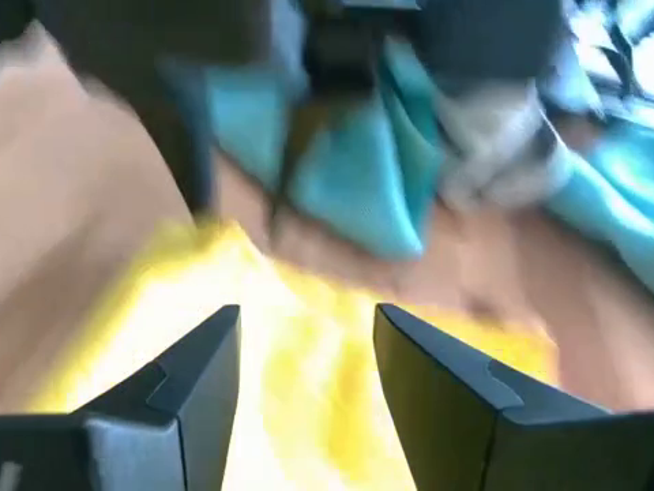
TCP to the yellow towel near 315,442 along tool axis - 3.8cm.
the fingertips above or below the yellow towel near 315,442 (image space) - Above.
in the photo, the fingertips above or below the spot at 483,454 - Above.
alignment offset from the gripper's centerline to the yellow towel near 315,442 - Right by 0.8cm and down by 7.6cm.
